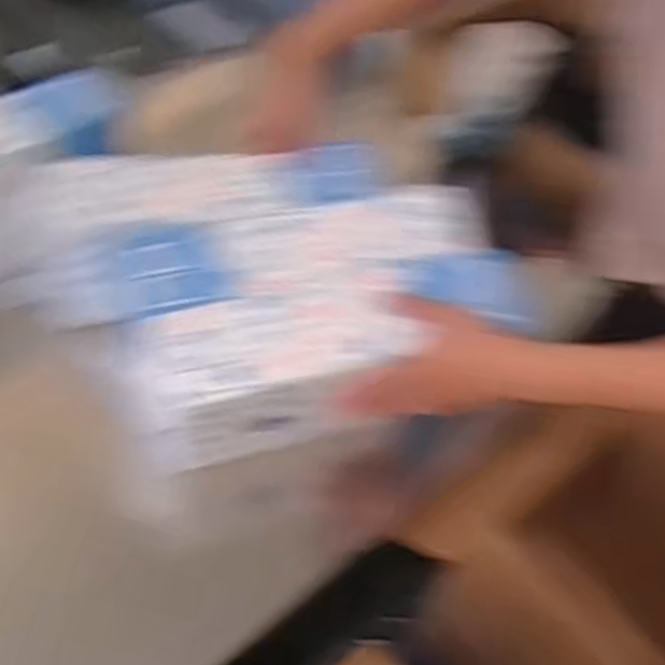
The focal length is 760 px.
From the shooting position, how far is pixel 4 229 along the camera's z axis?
0.731 m

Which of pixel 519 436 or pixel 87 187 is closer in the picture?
pixel 87 187

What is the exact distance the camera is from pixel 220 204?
72.5cm

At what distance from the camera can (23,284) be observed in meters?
0.789

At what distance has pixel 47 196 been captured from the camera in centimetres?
70.5

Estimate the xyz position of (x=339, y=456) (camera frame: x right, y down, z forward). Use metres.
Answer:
(0.007, 0.130, 0.802)

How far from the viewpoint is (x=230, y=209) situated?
726mm

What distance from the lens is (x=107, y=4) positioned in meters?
2.179

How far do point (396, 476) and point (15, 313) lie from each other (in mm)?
445

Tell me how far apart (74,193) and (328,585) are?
43.1 cm

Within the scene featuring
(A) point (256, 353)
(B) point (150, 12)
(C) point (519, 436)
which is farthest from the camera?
(B) point (150, 12)

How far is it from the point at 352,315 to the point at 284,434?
0.130m

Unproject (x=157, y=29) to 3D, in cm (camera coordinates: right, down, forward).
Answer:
(-52.9, -91.4, 228.4)

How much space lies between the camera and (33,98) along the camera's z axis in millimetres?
732

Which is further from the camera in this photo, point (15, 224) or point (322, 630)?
point (322, 630)

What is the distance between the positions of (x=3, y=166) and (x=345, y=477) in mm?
460

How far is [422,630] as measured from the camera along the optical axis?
802 millimetres

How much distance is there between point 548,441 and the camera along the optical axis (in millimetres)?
787

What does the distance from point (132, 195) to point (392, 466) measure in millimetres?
383

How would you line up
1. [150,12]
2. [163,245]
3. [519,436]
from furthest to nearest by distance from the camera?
[150,12], [519,436], [163,245]

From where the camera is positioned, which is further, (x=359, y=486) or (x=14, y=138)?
(x=359, y=486)

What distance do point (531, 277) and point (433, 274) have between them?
0.186m

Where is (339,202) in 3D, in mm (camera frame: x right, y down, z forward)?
(6, -129, 758)
